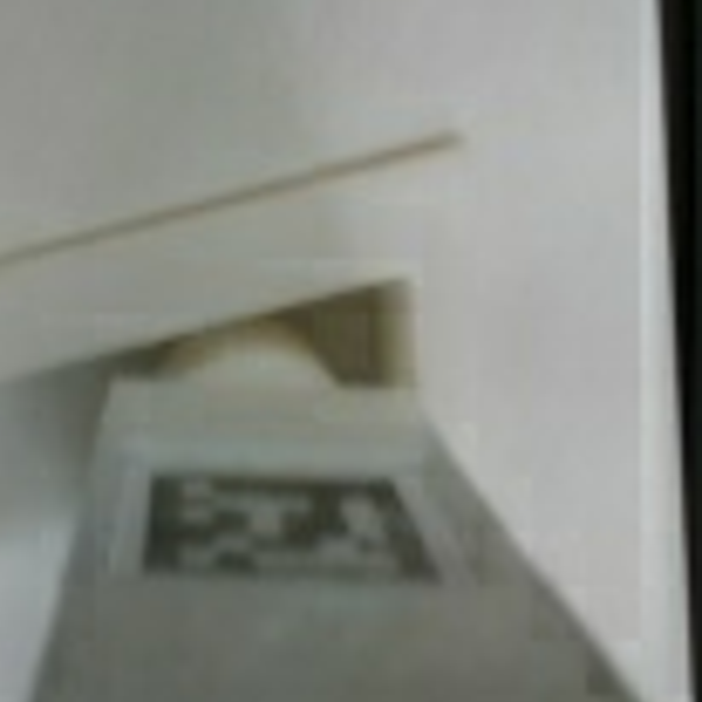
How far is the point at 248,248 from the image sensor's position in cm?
11.3

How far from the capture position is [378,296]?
0.389ft

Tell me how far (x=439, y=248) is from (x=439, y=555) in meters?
0.041

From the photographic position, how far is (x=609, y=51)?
118mm

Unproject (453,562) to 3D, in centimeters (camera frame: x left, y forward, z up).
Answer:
(-0.7, 7.6, -0.8)

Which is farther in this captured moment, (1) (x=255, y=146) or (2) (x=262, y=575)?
(1) (x=255, y=146)

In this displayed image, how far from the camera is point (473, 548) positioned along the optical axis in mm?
79

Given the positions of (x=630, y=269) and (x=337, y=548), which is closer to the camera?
(x=337, y=548)

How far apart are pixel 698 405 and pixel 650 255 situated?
0.035 meters

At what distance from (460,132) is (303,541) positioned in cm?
4.6

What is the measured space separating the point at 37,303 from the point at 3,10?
1.7 centimetres

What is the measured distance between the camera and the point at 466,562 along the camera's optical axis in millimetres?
76

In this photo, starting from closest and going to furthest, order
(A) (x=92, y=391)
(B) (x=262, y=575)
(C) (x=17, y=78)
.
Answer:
(B) (x=262, y=575) → (C) (x=17, y=78) → (A) (x=92, y=391)

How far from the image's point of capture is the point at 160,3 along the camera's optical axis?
0.110 m

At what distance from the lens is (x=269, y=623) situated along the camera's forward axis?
2.50 inches

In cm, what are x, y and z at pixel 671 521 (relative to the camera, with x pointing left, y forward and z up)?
(-3.5, 12.3, -1.1)

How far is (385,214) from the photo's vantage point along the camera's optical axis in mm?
115

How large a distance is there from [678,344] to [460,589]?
8.6 cm

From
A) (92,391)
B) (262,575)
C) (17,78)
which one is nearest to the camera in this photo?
(262,575)

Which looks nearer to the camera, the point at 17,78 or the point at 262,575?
the point at 262,575

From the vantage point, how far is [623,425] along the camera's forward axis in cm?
12.1

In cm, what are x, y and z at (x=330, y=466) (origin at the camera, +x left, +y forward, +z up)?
(0.2, 8.9, -0.5)
